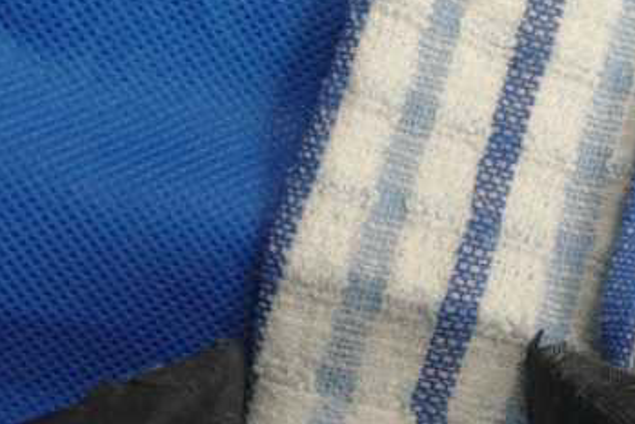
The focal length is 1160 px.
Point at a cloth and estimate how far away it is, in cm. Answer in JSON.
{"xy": [452, 202], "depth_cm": 16.5}
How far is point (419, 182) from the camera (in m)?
0.163
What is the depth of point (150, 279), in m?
0.160
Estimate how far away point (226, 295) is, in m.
0.162
